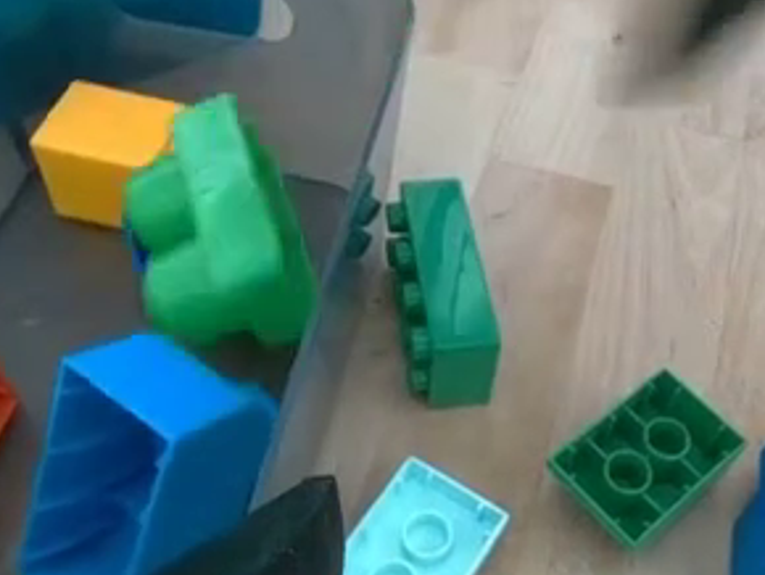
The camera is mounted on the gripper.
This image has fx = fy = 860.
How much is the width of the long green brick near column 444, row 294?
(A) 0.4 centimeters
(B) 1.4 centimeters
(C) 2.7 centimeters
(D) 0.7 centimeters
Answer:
C
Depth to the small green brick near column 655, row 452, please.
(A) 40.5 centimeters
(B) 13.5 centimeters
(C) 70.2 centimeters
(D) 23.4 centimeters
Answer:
D
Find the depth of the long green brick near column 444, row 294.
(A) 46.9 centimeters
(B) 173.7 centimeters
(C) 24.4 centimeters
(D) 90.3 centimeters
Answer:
C
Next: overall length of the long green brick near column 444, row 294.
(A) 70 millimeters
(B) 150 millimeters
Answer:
A
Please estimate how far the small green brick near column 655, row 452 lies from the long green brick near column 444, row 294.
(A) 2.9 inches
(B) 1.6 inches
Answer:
A
